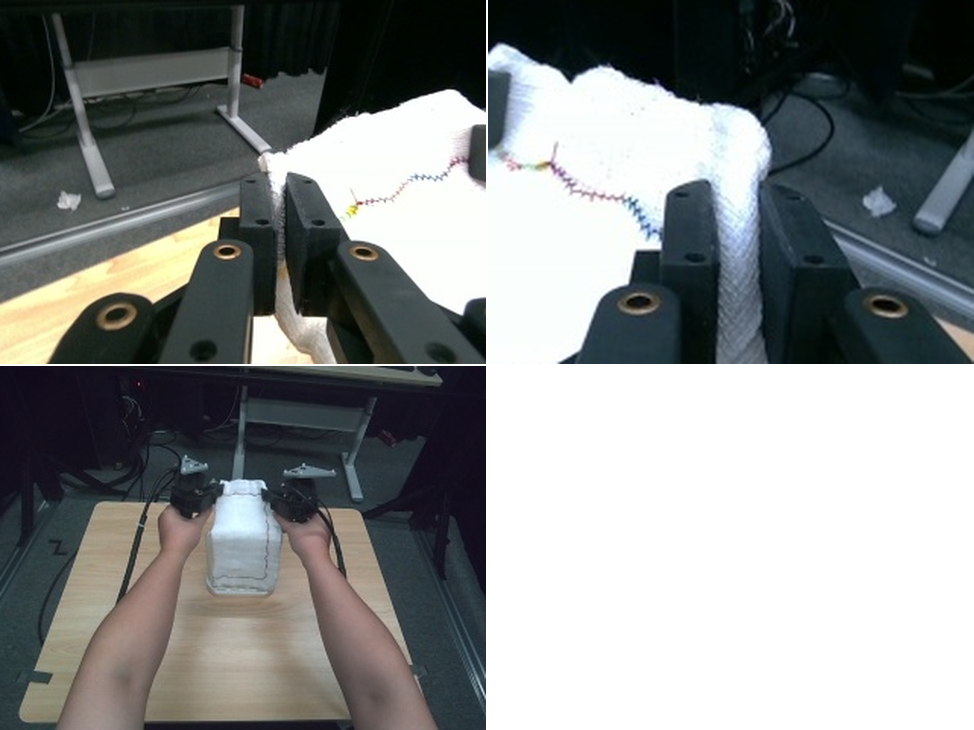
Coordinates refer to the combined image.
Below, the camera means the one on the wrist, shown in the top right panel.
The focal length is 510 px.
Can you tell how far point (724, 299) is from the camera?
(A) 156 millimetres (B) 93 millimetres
(B) 93 millimetres
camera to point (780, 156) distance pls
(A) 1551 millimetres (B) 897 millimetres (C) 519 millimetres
(A) 1551 millimetres
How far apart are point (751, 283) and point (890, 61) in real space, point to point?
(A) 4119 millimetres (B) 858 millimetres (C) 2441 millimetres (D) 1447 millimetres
(D) 1447 millimetres
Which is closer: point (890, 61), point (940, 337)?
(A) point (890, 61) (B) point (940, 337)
(B) point (940, 337)
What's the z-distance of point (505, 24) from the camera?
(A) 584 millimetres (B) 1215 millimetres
(B) 1215 millimetres
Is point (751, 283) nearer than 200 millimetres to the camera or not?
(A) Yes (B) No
(A) Yes
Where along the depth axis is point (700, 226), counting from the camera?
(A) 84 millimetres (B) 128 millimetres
(A) 84 millimetres
